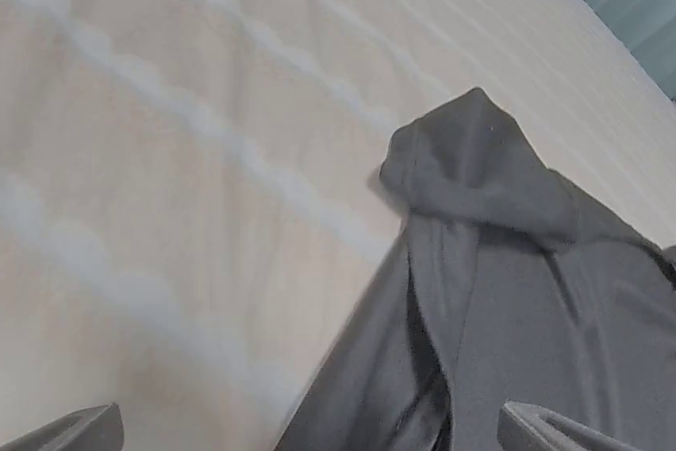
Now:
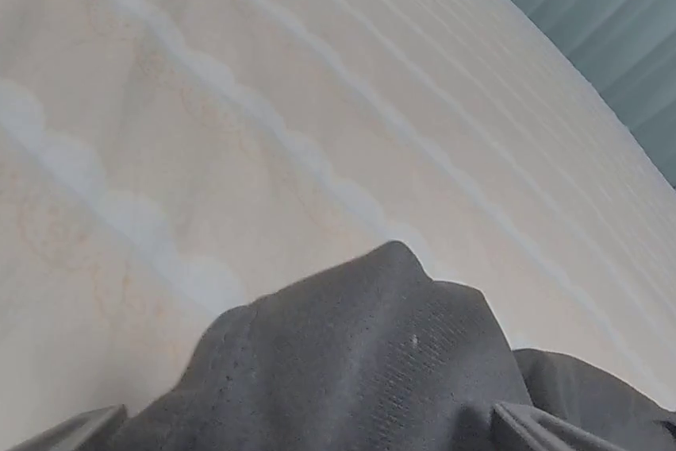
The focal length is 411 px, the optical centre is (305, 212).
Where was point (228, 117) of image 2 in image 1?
[364, 38]
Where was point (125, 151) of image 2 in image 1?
[327, 56]
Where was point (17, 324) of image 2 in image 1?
[315, 134]
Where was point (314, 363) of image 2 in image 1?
[456, 135]
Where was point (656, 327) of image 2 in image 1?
[641, 191]
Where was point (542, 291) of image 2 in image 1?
[549, 145]
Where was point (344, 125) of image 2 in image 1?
[420, 43]
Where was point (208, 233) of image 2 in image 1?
[377, 97]
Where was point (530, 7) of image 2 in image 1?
out of view
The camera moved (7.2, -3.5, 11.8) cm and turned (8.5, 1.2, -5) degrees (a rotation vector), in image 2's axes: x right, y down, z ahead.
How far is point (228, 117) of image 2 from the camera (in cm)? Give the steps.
Match in image 1: (364, 38)
Lens distortion: too large to triangulate
Estimated depth ≈ 15.7 cm
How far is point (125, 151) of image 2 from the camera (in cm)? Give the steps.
Match in image 1: (327, 56)
Lens distortion: too large to triangulate
Estimated depth ≈ 12.5 cm
